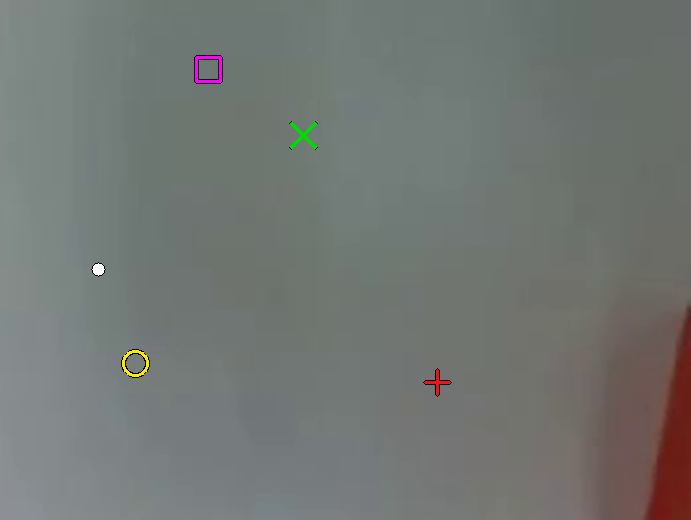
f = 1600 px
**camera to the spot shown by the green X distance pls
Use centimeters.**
About 23.2 centimetres

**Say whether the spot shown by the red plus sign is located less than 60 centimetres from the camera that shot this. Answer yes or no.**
Yes

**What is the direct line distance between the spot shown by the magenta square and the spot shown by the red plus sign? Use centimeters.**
About 5.7 centimetres

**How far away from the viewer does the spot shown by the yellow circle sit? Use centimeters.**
About 23.4 centimetres

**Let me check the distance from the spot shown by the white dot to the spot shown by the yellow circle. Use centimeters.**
About 1.5 centimetres

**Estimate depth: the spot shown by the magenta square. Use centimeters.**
About 23.4 centimetres

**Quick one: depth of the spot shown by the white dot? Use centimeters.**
About 23.5 centimetres

